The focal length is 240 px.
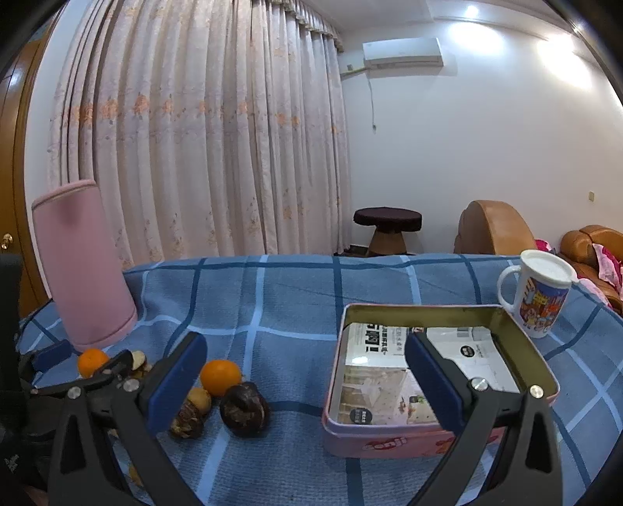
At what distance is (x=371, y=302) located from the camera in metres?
0.297

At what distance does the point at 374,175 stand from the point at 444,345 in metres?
2.438

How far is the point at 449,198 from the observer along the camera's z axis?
1986 millimetres

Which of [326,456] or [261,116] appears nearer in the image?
[326,456]

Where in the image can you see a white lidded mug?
(539,296)

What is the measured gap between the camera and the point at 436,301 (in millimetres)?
284

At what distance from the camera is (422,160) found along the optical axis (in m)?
2.004

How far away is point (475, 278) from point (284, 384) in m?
0.301

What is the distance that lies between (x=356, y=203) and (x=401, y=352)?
251.3 centimetres

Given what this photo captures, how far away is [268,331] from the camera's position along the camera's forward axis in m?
0.271

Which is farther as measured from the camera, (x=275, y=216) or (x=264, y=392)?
(x=275, y=216)

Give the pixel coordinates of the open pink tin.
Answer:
(518, 343)

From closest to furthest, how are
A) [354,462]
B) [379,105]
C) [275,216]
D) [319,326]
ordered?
1. [354,462]
2. [319,326]
3. [275,216]
4. [379,105]

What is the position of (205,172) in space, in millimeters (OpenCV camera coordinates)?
(-502, -480, 1083)

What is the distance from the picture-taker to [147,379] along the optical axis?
0.065 metres

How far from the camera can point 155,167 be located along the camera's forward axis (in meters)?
0.880

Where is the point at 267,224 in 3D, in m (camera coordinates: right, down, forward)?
(-0.238, -0.273, 1.528)

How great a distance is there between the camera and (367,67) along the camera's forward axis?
5.938 feet

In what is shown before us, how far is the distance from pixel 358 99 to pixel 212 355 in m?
2.716
